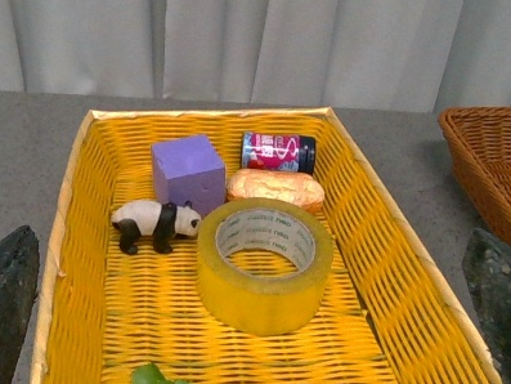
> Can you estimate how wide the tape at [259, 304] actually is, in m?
I'd put it at 0.10 meters.
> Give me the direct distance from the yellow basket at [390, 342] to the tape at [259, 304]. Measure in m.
About 0.11 meters.
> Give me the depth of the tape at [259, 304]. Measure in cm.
It's roughly 38 centimeters from the lens.
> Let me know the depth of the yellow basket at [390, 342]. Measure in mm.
It's about 393 millimeters away.
